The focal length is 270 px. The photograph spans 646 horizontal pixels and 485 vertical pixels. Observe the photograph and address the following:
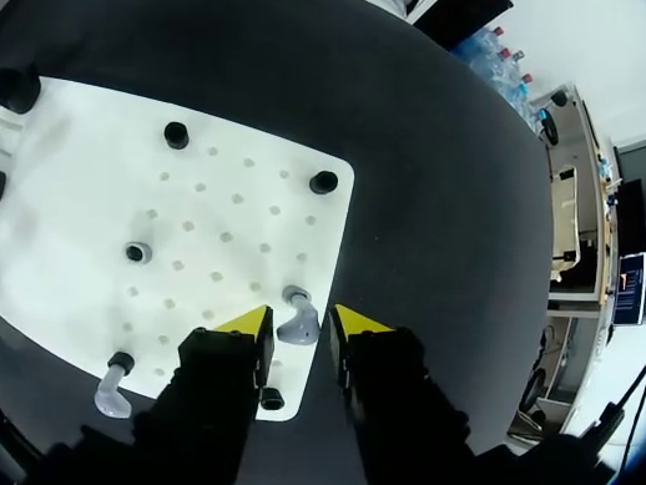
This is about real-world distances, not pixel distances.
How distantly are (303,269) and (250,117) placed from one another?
0.293 feet

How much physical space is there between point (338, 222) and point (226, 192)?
0.06 metres

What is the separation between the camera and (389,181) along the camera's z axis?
0.17m

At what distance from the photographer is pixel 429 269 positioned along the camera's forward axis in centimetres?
17.8

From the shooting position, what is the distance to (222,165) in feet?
0.40

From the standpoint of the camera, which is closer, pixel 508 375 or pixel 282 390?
pixel 282 390

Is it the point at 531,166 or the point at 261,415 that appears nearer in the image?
the point at 261,415

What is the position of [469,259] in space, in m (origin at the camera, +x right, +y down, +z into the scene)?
(0.123, 0.017, 0.197)

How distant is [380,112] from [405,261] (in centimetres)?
10.4

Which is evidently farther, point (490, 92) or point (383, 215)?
point (490, 92)

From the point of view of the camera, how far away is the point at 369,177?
0.16 m

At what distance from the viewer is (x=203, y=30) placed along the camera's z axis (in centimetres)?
11.9

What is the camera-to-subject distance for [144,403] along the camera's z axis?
4.10 inches

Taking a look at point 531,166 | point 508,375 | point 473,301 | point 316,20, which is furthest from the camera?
point 531,166

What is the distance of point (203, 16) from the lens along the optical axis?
0.12m

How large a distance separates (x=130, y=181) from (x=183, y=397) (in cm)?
10.5

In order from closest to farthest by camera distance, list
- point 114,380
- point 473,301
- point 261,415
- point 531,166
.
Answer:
point 114,380
point 261,415
point 473,301
point 531,166

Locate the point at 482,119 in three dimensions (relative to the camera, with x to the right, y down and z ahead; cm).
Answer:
(17.2, -12.6, 22.1)

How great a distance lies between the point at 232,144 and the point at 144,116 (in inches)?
2.12

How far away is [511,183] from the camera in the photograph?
23.8 centimetres

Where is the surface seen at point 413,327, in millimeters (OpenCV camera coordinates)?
(63, 61, 172)

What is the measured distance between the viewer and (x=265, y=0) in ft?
0.44

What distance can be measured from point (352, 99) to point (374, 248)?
0.329ft
